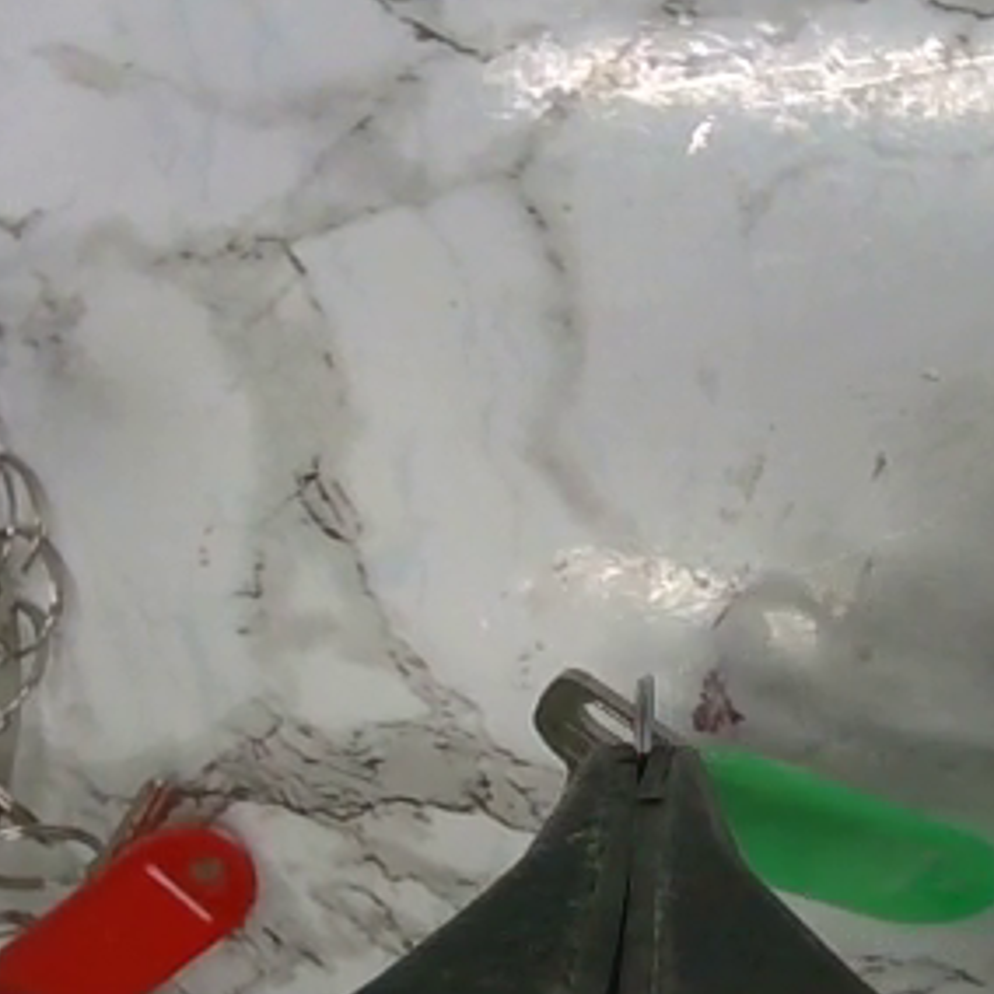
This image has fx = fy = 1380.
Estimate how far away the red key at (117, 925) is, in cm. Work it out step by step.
Physical span ≈ 2.1 cm
Endpoints: (85, 882), (162, 986)
Span in the image = √((162 - 85)² + (986 - 882)²) = 129 px
Depth = focal length · physical span / span in the image = 1380 · 2.1 / 129 = 22.5 cm
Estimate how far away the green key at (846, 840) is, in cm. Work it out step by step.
Physical span ≈ 1.5 cm
Endpoints: (825, 902), (862, 793)
Span in the image = √((862 - 825)² + (902 - 793)²) = 115 px
Depth = focal length · physical span / span in the image = 1380 · 1.5 / 115 = 18.0 cm
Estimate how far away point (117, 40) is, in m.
0.206
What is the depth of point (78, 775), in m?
0.243
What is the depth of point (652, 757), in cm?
14.1
